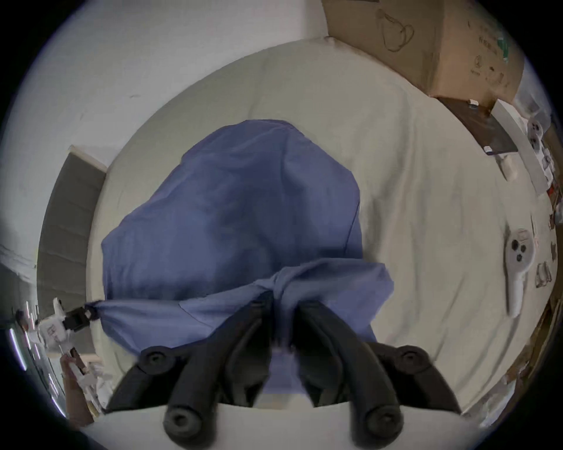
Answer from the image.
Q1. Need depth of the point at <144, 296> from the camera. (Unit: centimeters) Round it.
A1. 19 centimeters

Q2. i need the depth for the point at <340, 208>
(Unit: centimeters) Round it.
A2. 16 centimeters

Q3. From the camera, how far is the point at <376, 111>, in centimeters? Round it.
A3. 19 centimeters

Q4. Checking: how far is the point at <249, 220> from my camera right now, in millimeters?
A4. 184 millimeters

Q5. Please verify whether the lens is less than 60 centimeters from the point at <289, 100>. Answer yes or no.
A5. yes

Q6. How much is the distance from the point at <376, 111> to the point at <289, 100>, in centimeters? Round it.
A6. 16 centimeters

